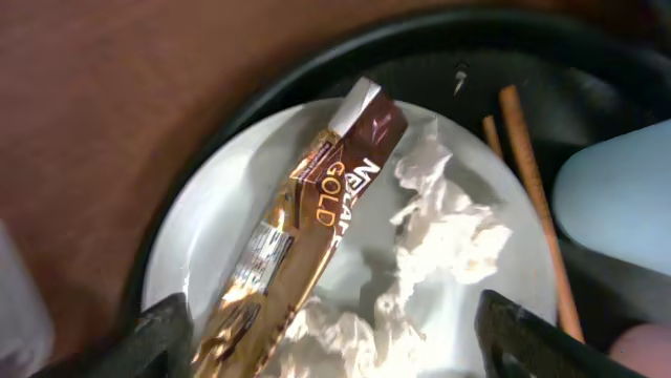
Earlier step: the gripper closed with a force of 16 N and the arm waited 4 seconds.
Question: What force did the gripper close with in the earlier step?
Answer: 16 N

Question: Let me know the depth of the wrapper at x=316, y=200. In inches, please.
Answer: 5.9

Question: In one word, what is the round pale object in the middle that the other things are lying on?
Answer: Plate

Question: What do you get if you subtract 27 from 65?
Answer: It's 38.

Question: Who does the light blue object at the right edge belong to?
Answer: I can't tell from the photo who owns it.

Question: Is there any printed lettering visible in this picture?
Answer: Yes, there is.

Question: Find the difference in distance from the camera, the point at x=632, y=223 versus the point at x=529, y=335. In inches, please.
Answer: 2.8

Question: Measure how far the wrapper at x=316, y=200 and the point at x=144, y=160 are from each other. In inches, please.
Answer: 3.7

